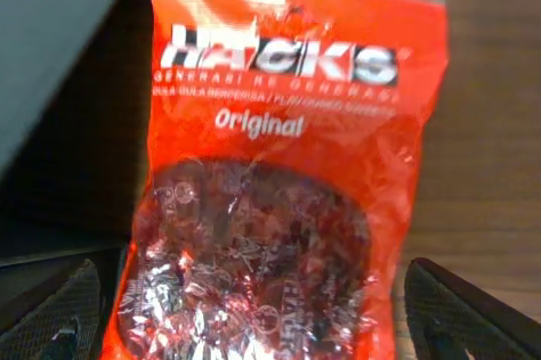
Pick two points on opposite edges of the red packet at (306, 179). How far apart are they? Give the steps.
Real size ~ 8.9 cm
Endpoints: (149, 160), (413, 193)
Apparent size = sqrt((413 - 149)**2 + (193 - 160)**2) = 266 px
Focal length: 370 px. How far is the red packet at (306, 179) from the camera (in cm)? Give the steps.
Distance = focal length * real size / apparent size = 370 * 8.9 / 266 = 12.4 cm
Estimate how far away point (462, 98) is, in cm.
13.8
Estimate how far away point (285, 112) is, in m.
0.125
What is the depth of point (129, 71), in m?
0.167
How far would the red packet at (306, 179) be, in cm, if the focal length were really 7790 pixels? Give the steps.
Distance = focal length * real size / apparent size = 7790 * 8.9 / 266 = 260.6 cm
